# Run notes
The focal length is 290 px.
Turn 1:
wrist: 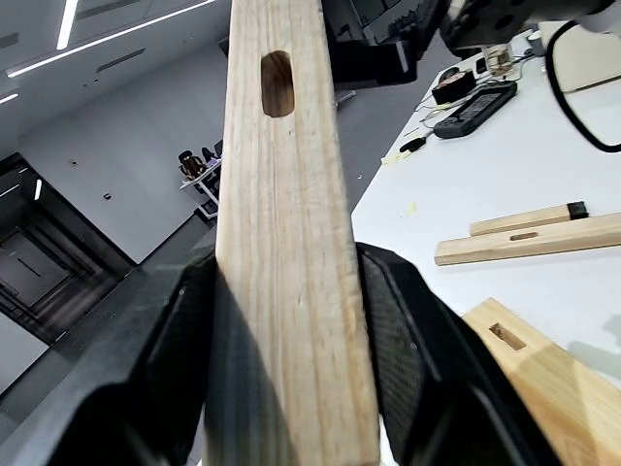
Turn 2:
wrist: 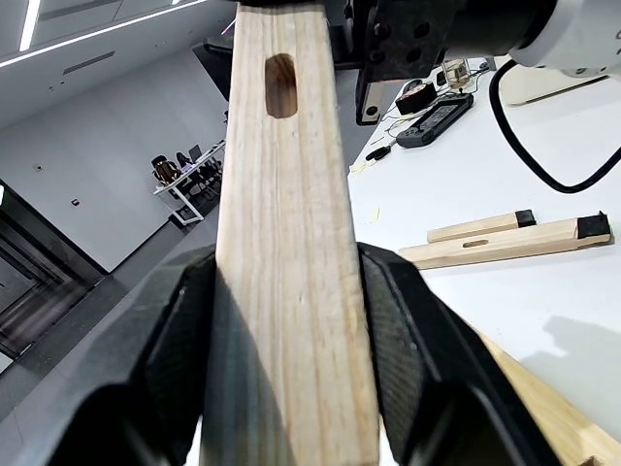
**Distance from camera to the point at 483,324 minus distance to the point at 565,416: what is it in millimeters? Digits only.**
108

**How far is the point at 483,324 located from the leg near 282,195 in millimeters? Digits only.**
345

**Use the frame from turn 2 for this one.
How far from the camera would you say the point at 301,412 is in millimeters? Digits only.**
67

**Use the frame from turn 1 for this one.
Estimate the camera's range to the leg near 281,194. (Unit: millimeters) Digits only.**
91

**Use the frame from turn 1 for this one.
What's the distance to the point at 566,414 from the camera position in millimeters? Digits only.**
238

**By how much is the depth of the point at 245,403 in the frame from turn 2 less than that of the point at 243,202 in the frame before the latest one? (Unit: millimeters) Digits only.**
24

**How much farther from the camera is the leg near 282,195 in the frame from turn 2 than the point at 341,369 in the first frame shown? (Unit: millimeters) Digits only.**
23

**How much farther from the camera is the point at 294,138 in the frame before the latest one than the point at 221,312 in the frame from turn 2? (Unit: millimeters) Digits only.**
21

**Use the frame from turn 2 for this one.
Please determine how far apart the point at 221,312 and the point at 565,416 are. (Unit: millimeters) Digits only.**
302

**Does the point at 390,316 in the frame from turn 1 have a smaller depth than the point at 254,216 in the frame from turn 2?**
yes

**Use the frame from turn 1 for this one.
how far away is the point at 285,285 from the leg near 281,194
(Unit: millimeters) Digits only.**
29

